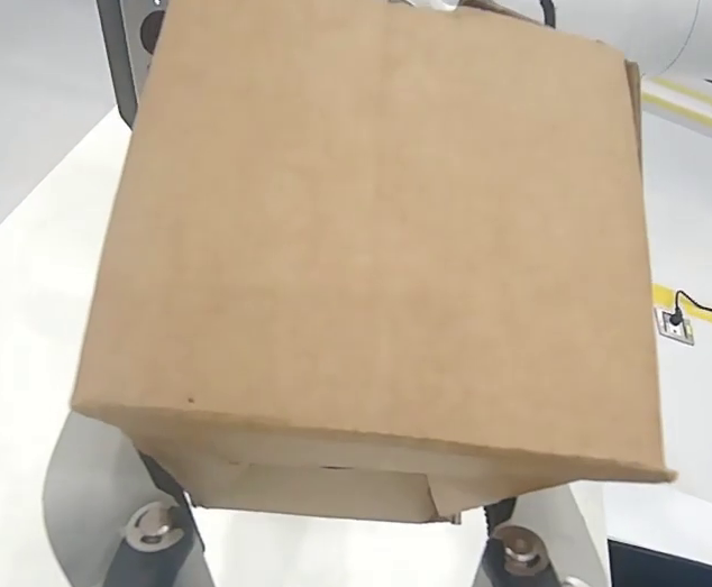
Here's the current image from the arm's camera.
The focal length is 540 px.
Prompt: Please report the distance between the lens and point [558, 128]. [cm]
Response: Depth: 9.9 cm.

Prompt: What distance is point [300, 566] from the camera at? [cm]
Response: The depth is 34.3 cm.

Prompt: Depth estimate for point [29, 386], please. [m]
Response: Depth: 0.389 m.

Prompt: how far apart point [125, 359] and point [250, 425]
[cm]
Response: About 1.8 cm.

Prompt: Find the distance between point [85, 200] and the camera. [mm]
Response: About 551 mm from the camera.

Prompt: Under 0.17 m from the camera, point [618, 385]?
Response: yes

